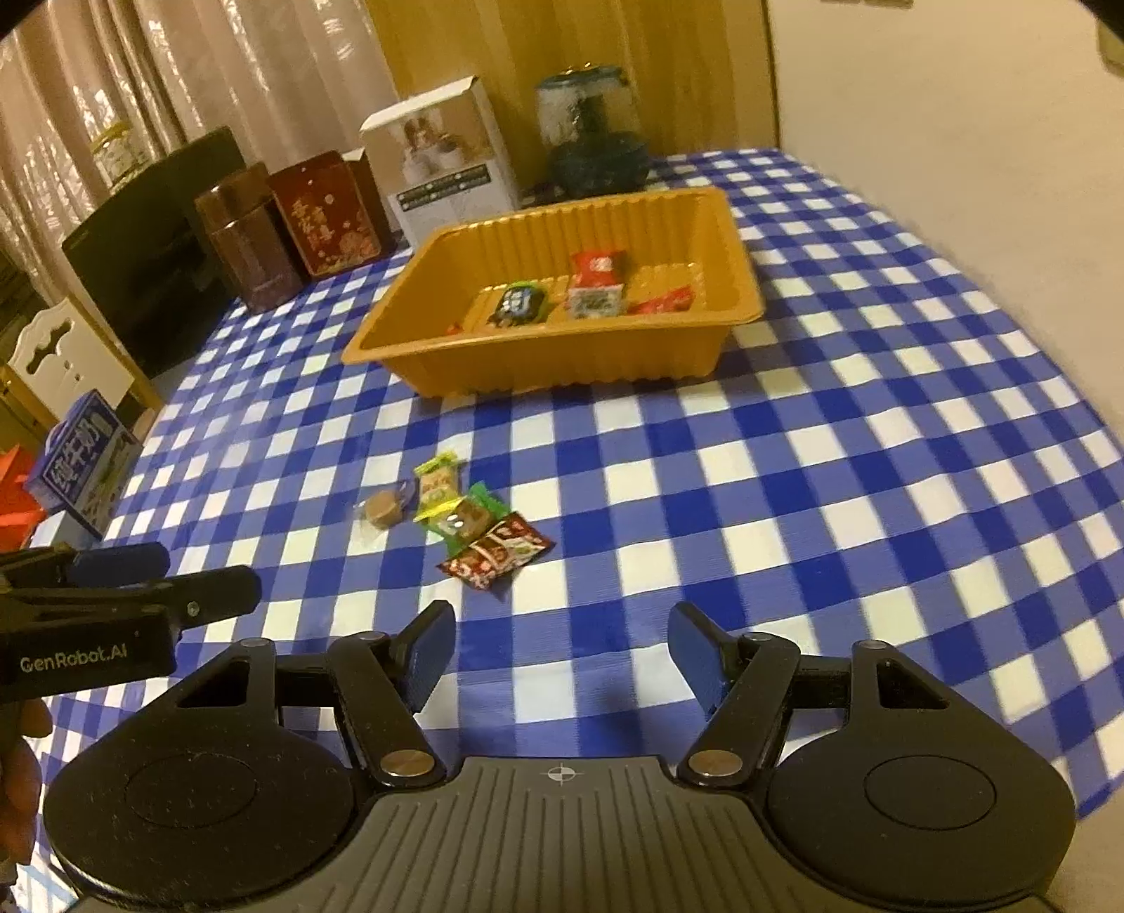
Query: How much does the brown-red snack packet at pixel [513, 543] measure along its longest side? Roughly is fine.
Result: My estimate is 0.05 m.
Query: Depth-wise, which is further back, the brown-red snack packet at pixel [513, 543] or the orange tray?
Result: The orange tray is more distant.
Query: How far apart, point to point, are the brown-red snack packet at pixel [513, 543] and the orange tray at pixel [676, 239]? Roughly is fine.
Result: Straight line: 0.31 m.
